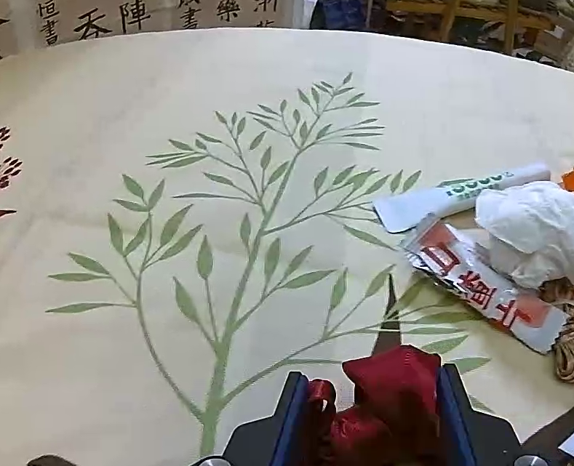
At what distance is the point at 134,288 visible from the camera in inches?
6.91

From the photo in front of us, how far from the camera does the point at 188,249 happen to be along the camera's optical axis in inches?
7.52

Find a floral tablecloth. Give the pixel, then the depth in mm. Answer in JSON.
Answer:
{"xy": [75, 295], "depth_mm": 173}

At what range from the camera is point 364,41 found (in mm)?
387

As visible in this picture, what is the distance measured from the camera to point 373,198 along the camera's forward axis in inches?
8.46

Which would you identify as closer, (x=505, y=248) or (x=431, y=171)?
(x=505, y=248)

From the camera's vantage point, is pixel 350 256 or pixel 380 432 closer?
pixel 380 432

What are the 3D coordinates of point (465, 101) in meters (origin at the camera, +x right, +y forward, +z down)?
(0.128, 0.302, -0.100)

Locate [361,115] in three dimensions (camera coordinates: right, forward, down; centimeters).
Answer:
(4.6, 27.9, -7.7)

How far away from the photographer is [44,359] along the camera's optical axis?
0.150 meters

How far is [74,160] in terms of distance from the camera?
0.250 metres

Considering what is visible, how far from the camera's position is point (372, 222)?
0.202m

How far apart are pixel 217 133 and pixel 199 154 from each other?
24 mm

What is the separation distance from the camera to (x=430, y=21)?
1.153 metres

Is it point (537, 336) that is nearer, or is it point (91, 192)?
point (537, 336)

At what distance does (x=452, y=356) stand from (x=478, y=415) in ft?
0.212

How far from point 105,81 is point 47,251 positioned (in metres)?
0.199
